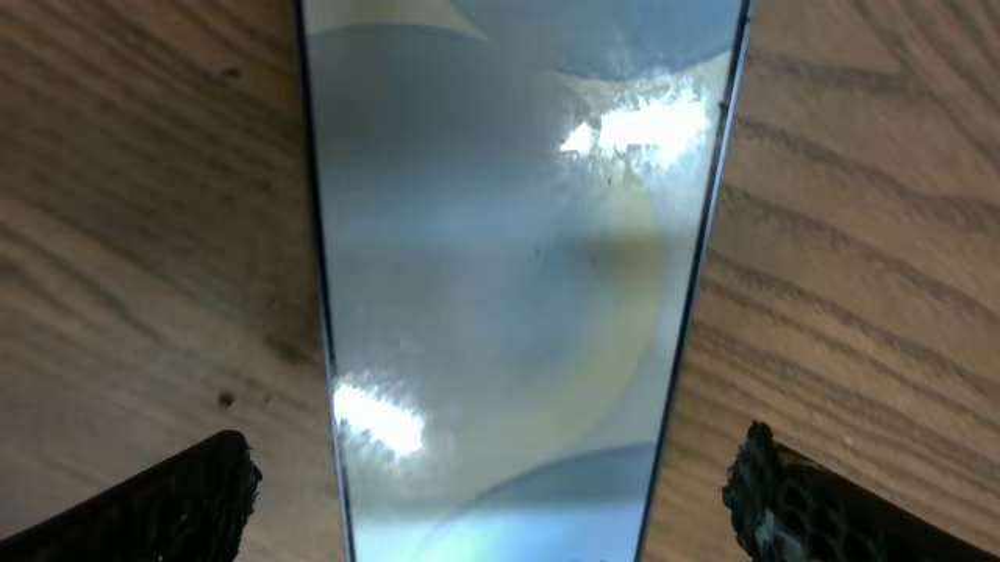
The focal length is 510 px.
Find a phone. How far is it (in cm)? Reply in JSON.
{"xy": [519, 119], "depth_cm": 9.0}
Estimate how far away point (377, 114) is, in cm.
8.8
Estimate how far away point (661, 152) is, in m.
0.09
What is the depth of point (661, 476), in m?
0.14
